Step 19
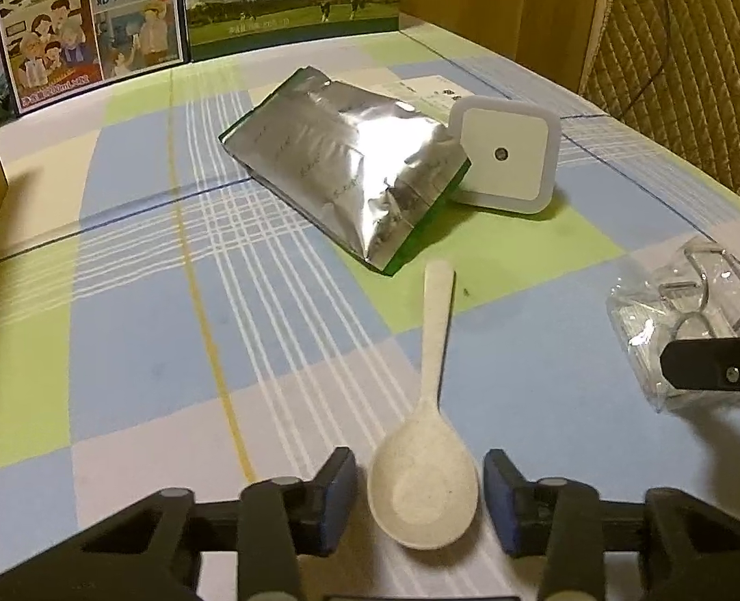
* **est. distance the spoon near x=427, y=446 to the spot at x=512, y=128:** 0.194 m
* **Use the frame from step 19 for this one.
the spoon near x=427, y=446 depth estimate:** 0.155 m
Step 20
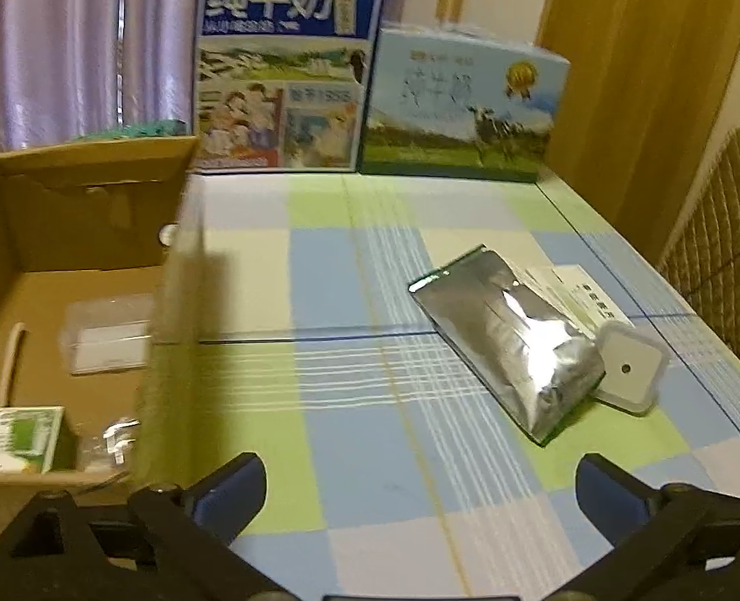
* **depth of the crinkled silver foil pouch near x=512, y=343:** 0.372 m
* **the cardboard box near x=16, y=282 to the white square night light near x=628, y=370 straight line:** 0.560 m
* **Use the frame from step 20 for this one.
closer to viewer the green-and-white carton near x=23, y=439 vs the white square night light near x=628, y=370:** The green-and-white carton
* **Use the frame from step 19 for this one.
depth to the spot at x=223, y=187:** 0.318 m
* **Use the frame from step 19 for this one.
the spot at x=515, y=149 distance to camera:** 0.272 m
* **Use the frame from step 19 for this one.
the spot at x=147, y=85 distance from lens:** 0.490 m
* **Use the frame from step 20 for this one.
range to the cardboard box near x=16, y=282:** 0.412 m
